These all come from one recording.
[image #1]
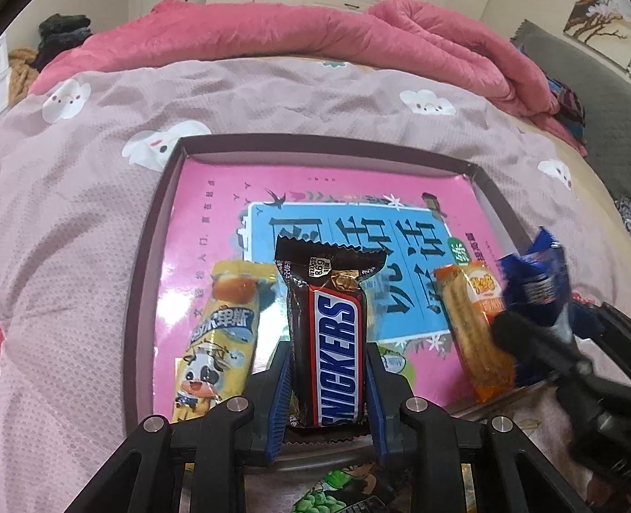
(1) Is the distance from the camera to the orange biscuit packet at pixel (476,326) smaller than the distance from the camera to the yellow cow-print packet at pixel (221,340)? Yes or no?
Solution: no
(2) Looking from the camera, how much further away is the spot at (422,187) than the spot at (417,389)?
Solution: about 11.3 cm
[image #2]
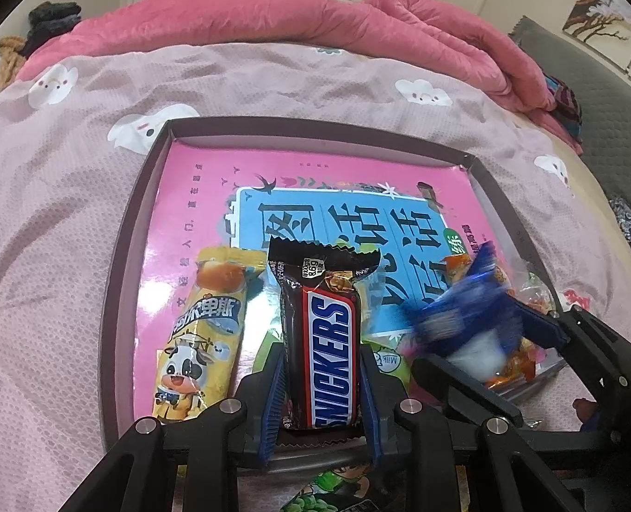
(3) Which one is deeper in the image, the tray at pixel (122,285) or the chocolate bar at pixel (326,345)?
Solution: the tray
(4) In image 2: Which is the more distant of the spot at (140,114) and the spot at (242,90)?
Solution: the spot at (242,90)
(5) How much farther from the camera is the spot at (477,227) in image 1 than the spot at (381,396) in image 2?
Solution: 15.7 cm
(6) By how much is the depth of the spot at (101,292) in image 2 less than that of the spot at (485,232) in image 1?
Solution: 10.8 cm
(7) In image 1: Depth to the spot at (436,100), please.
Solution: about 38.3 cm
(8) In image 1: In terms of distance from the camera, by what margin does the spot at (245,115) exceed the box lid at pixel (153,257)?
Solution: about 12.3 cm
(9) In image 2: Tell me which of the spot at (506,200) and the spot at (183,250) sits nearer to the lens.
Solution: the spot at (183,250)
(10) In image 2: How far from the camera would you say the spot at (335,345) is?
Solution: about 9.6 cm
